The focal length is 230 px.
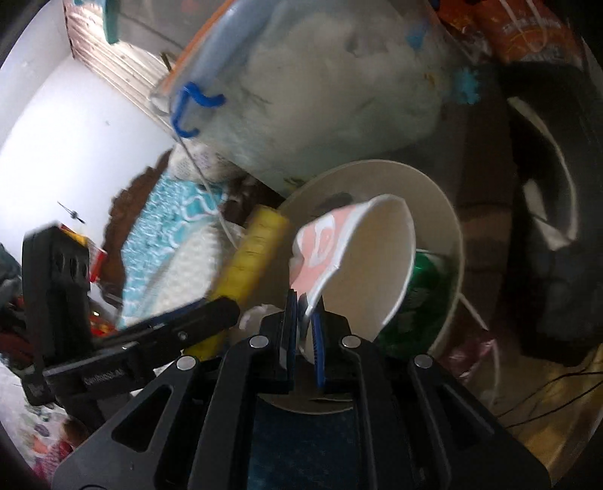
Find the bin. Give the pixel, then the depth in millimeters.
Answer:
[449, 226], 121 millimeters

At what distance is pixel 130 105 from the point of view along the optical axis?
5.458 ft

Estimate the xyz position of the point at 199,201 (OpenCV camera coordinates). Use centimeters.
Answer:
(-32.6, -13.4, 68.5)

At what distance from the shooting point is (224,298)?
12.8cm

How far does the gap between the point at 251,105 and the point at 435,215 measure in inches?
9.10

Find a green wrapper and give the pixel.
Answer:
(418, 305)

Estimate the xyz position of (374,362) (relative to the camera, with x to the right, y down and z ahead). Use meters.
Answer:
(0.025, 0.040, 0.068)

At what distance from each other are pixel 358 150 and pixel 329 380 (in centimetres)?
24.9

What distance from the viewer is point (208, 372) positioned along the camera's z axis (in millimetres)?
68

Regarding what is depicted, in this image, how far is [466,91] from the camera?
1.223 feet

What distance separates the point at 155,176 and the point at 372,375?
2.538 metres

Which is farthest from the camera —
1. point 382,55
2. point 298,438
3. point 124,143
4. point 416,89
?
point 124,143

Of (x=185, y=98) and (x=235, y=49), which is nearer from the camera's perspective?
(x=235, y=49)

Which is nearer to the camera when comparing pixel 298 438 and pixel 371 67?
pixel 298 438

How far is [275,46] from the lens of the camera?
0.483ft

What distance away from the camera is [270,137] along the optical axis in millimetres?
293

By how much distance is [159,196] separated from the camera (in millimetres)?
1836

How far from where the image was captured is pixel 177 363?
6.3 cm

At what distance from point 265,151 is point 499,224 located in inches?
14.90
